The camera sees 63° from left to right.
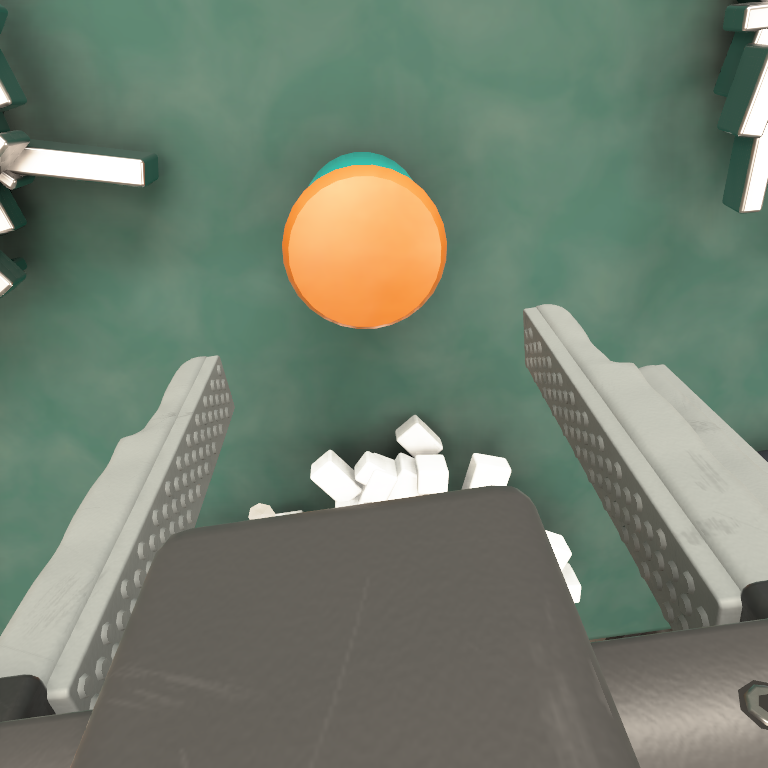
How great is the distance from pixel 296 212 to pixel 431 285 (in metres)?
0.06

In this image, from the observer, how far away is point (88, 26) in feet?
0.93

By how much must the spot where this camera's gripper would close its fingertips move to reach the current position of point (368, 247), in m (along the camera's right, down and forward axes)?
(-0.004, -0.047, 0.078)

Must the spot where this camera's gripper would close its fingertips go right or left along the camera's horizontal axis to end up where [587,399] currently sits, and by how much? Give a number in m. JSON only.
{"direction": "right", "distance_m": 0.042}

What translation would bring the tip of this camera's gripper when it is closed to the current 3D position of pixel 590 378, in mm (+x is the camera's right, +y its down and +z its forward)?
(44, 6, -44)

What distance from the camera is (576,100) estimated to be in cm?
30.6

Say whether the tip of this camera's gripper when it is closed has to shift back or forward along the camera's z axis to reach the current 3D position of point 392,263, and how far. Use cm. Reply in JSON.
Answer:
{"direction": "forward", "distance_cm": 8.1}

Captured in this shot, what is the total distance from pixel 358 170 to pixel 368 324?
62mm

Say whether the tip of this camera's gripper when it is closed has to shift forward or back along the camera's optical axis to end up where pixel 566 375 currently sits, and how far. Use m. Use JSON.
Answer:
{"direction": "back", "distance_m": 0.039}

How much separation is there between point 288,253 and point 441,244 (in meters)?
0.06

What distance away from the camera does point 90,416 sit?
0.37 meters

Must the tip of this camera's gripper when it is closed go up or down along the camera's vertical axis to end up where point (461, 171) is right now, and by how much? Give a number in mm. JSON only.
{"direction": "up", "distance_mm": 103}

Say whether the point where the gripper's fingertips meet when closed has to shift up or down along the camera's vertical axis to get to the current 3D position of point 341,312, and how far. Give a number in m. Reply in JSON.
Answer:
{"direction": "up", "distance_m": 0.023}

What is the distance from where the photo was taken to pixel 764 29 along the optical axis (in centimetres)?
26.8

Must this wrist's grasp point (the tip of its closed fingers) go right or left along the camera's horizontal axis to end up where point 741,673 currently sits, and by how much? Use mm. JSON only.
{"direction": "right", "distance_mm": 35}

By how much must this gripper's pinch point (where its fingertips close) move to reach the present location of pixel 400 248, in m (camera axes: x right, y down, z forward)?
(0.009, -0.047, 0.079)

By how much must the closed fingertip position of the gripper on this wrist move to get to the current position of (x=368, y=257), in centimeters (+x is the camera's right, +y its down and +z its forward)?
(-0.4, -4.4, 7.9)

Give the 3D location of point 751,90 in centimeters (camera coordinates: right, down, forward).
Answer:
(15.8, -12.6, 26.6)

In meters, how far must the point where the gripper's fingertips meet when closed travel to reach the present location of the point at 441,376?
0.21

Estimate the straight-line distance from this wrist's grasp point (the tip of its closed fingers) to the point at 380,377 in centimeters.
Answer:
20.1
